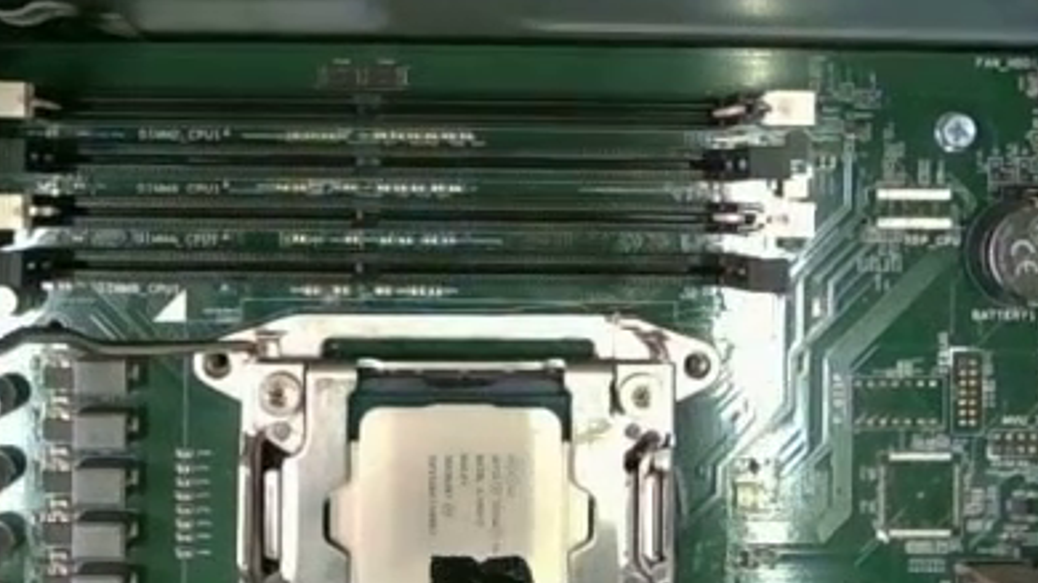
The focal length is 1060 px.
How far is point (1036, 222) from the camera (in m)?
0.20
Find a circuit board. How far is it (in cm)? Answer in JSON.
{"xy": [930, 405], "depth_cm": 20.9}
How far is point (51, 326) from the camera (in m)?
0.21
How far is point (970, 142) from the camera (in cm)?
20.9
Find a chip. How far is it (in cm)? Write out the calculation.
Pixel: (456, 480)
Edges: (333, 522), (567, 510)
Size in pixels = sqrt((567 - 333)^2 + (522 - 510)^2) = 234 px
Real size ≈ 4.4 cm
Distance from the camera = focal length * real size / size in pixels = 1060 * 4.4 / 234 = 19.9 cm
